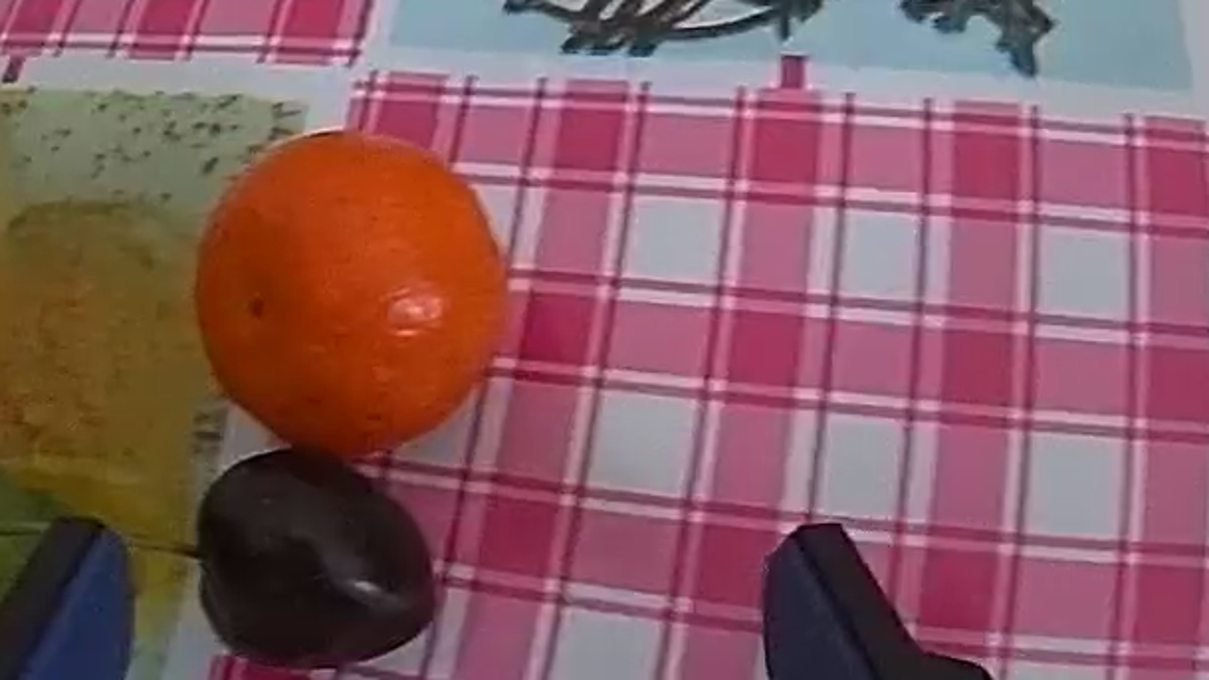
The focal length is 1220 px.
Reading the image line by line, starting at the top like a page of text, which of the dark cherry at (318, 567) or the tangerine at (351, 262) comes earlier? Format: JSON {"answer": "the tangerine"}
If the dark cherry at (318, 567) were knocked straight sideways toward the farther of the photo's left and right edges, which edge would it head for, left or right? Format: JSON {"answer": "right"}
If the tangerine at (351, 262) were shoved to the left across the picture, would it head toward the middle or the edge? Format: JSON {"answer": "the edge"}
